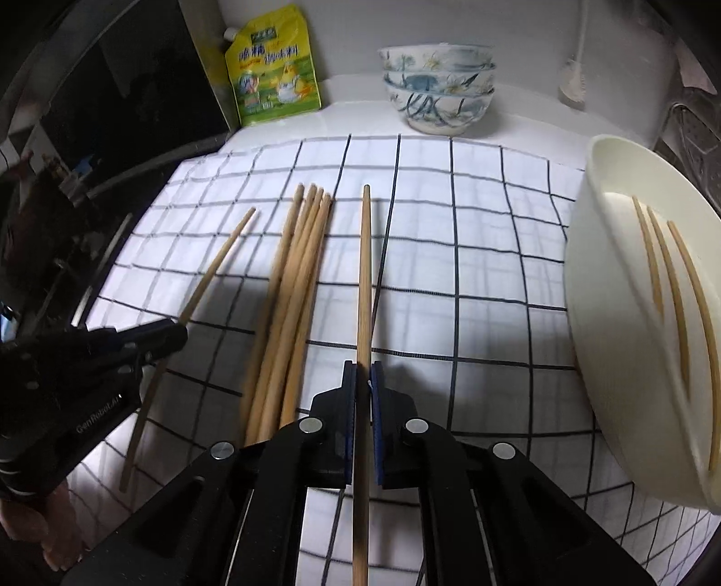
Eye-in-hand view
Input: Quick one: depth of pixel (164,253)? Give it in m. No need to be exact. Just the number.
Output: 0.21
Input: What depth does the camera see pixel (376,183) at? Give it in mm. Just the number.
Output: 213
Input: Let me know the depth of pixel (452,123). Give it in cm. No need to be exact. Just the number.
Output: 23
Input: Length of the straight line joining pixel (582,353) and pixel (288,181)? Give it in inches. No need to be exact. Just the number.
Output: 10
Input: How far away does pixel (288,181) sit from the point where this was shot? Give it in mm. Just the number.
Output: 228
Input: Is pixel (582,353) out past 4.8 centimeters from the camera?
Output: Yes
